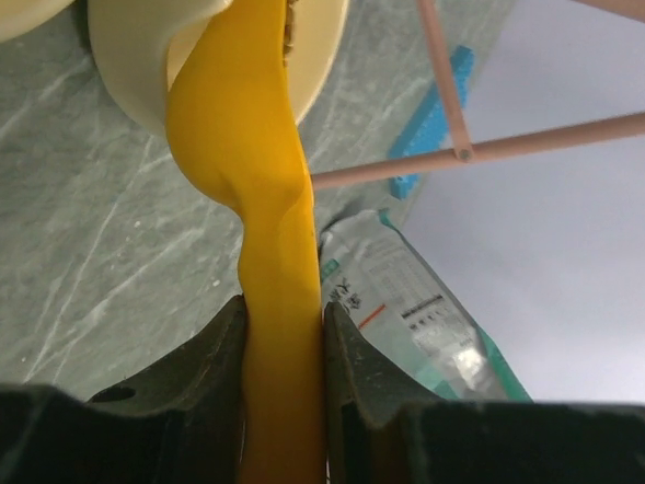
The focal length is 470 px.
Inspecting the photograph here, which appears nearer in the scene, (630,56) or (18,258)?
(18,258)

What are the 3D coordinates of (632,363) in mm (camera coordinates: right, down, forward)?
(544, 213, 832)

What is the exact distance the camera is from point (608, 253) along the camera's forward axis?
82.4 centimetres

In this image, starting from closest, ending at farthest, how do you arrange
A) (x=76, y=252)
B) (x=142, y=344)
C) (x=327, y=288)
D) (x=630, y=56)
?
(x=76, y=252)
(x=142, y=344)
(x=327, y=288)
(x=630, y=56)

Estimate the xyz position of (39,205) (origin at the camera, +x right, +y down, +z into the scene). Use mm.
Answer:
(-131, -17, 214)

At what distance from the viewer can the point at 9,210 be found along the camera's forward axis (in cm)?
20.2

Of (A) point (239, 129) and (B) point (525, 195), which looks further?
(B) point (525, 195)

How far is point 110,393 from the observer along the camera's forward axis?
75mm

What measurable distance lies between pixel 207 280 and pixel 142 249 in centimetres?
9.5

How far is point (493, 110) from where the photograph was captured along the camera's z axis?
86.9 cm

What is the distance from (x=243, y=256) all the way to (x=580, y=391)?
0.93 m

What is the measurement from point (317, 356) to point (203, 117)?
0.258 feet

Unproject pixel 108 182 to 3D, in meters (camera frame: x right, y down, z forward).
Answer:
(-0.111, -0.031, 0.242)

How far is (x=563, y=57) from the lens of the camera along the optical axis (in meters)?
0.81

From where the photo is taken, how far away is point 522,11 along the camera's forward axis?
0.83 metres

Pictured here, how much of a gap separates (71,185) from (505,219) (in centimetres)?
80.7

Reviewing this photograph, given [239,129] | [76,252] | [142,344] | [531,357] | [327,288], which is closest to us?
[239,129]

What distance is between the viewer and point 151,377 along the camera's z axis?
0.08m

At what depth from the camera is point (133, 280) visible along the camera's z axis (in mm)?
298

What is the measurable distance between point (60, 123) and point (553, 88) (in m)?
0.83

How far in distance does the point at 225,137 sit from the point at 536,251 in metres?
0.84

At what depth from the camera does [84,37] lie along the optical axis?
19.4 centimetres

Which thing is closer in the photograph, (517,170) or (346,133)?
(346,133)
